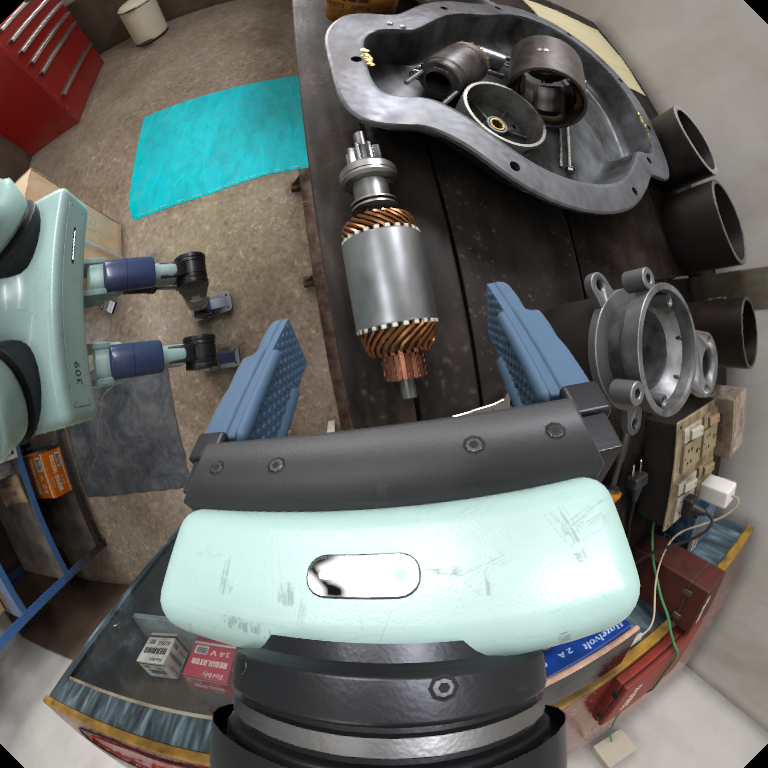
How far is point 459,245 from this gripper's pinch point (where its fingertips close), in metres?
0.140

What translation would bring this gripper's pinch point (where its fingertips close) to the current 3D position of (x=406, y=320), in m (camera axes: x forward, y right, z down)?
(0.035, 0.011, -0.009)

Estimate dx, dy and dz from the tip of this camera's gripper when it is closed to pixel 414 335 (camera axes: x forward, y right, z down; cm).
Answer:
(4.2, 1.6, -0.1)

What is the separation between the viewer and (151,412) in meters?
1.006

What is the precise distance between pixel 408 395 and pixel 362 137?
0.200 m

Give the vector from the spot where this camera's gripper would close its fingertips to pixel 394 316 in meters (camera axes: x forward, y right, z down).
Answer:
(0.034, 0.003, -0.011)

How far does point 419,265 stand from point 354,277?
0.137 feet

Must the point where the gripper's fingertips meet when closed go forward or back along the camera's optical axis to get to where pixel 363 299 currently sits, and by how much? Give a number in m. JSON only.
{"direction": "forward", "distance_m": 0.040}

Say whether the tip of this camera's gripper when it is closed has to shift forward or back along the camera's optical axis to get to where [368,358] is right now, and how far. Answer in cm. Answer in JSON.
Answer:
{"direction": "forward", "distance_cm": 8.9}

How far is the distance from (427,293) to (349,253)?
0.056 m

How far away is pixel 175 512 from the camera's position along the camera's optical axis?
1.048 m

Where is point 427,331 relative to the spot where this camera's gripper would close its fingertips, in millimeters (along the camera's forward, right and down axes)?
(44, 24, -4)

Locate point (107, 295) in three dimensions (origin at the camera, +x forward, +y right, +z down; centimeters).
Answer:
(46.1, -57.1, -18.3)

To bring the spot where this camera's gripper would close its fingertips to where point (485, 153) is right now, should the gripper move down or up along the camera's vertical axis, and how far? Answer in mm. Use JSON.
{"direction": "up", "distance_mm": 142}

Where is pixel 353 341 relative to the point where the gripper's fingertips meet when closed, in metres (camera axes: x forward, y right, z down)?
(0.086, -0.026, -0.003)

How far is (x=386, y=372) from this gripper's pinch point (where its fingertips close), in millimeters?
61

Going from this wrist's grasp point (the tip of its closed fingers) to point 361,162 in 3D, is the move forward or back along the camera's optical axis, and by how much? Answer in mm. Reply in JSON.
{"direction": "forward", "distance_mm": 29}

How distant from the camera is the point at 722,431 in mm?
264

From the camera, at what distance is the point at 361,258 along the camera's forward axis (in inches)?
7.29

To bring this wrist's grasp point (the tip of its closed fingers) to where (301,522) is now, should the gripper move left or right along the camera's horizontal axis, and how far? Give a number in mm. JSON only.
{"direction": "left", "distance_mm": 18}
